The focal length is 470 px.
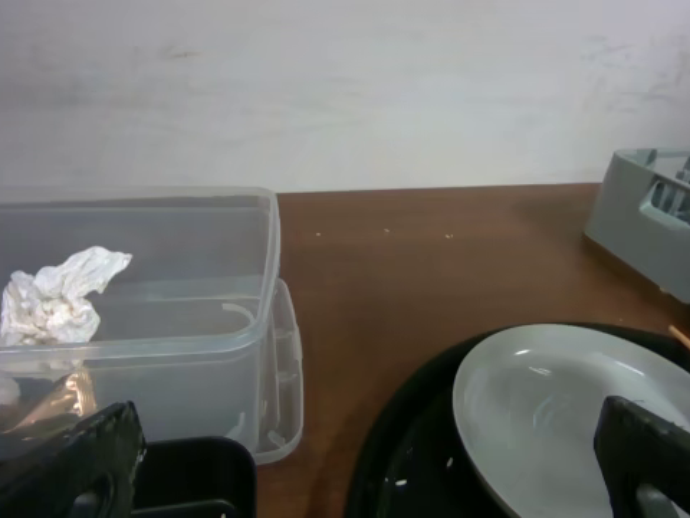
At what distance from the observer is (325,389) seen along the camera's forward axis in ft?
1.091

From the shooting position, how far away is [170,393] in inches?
8.87

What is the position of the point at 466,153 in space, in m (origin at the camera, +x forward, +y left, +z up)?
(0.645, -0.171, 0.148)

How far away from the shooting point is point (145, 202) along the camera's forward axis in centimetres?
36.5

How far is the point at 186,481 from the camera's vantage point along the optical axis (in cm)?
24.7

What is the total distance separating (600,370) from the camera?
13.20 inches

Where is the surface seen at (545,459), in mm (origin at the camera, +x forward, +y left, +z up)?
(277, -123, -123)

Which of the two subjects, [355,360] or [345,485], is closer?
[345,485]

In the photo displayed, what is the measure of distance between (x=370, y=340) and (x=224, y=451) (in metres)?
0.166

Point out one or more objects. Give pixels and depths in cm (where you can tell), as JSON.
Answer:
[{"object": "clear tub", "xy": [200, 288]}, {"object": "pale grey-green plate", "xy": [588, 403], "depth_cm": 31.5}, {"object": "white napkin", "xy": [56, 294], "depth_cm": 33.4}]

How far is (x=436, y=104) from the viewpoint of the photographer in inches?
23.75

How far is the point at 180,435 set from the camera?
0.243 m

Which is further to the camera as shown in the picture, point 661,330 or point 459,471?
point 661,330

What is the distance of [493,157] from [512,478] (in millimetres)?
491

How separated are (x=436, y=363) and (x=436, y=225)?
264 millimetres

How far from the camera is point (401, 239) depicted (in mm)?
529

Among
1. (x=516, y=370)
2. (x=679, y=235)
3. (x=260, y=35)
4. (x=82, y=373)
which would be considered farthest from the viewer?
(x=260, y=35)

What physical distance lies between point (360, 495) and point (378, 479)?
0.059 feet
